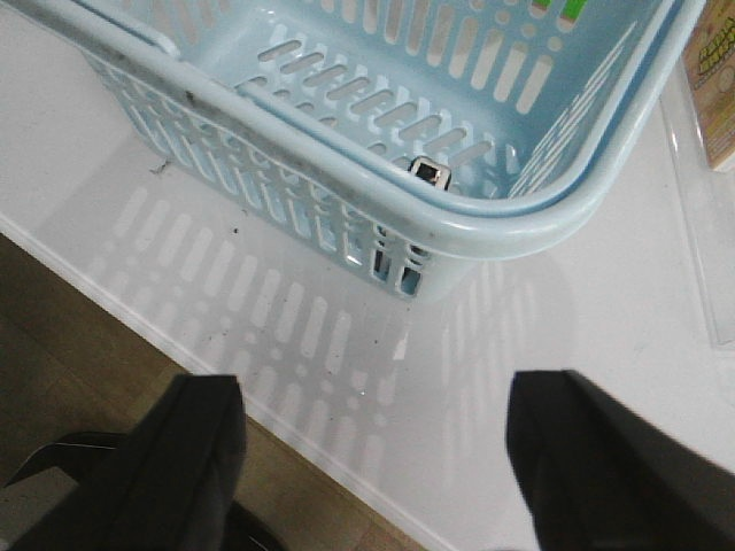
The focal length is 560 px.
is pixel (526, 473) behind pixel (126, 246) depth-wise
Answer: no
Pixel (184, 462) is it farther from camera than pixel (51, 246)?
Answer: no
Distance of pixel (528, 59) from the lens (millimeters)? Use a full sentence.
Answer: In this image, the depth of pixel (528, 59) is roughly 379 millimetres.
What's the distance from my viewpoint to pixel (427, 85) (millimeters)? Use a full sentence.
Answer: From the viewpoint of this photo, pixel (427, 85) is 444 millimetres away.
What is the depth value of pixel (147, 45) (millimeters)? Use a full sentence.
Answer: In camera coordinates, pixel (147, 45) has a depth of 227 millimetres.
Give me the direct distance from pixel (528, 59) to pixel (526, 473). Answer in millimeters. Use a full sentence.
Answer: Measured point to point, pixel (528, 59) and pixel (526, 473) are 340 millimetres apart.
